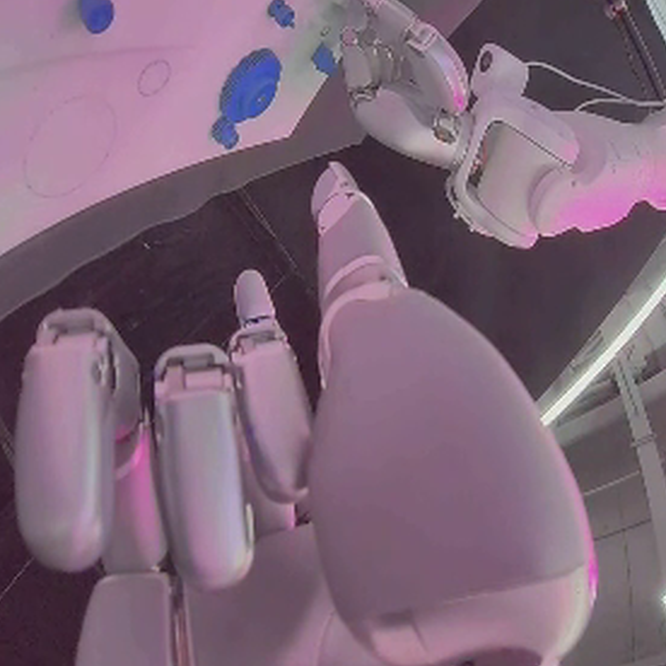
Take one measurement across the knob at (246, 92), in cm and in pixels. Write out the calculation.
Real span ≈ 6.0 cm
Edges: (226, 118), (276, 56)
Apparent span = √((276 - 226)² + (118 - 56)²) = 80 px
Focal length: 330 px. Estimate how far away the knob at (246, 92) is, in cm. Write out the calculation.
Distance from the camera = focal length × real span / apparent span = 330 × 6.0 / 80 = 24.8 cm
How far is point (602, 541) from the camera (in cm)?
202.7
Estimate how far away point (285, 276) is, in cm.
92.6
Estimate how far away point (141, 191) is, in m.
0.240
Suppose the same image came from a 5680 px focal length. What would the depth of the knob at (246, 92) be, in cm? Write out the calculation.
Distance from the camera = focal length × real span / apparent span = 5680 × 6.0 / 80 = 426.0 cm
